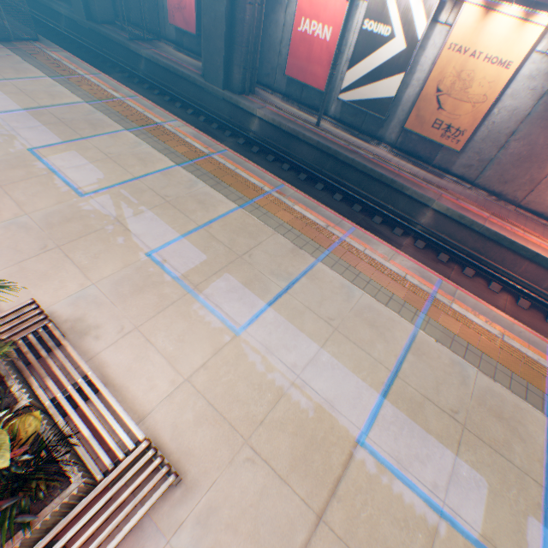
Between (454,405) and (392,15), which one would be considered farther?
(392,15)

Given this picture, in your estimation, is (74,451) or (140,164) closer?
(74,451)

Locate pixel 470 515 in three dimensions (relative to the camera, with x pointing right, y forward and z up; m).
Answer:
(3.17, 4.42, -3.89)

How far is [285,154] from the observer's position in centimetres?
1444

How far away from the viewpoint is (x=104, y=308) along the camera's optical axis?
5598mm

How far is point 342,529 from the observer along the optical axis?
4.02 m

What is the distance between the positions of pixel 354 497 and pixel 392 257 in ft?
20.5

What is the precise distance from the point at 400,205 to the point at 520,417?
29.3 feet

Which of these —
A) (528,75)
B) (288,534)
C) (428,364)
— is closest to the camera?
(288,534)

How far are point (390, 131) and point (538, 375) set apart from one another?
39.0 ft

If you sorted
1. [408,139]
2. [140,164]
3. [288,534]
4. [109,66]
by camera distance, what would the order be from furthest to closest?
[109,66] > [408,139] > [140,164] > [288,534]

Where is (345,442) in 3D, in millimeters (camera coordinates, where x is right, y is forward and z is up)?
(1249, 4785, -2938)

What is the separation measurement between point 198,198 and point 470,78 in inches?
442

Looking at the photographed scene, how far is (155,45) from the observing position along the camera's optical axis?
18.9 meters

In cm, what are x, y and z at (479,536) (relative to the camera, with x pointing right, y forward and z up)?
(320, 426, -408)

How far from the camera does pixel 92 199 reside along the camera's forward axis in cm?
767

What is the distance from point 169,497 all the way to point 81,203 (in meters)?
7.27

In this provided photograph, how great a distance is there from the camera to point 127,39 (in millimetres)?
18656

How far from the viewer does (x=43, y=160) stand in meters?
8.39

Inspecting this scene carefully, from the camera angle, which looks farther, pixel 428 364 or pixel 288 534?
pixel 428 364

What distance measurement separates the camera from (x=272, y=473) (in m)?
4.30

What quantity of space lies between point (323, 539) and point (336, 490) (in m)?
0.62

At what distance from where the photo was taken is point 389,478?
14.9 ft
